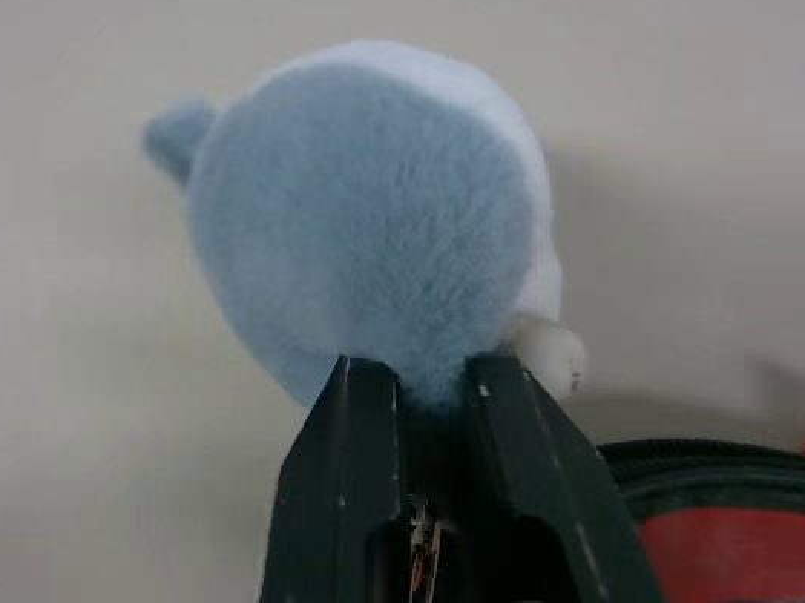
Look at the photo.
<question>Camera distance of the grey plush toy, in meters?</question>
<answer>0.080 meters</answer>
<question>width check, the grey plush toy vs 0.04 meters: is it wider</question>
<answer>Yes</answer>
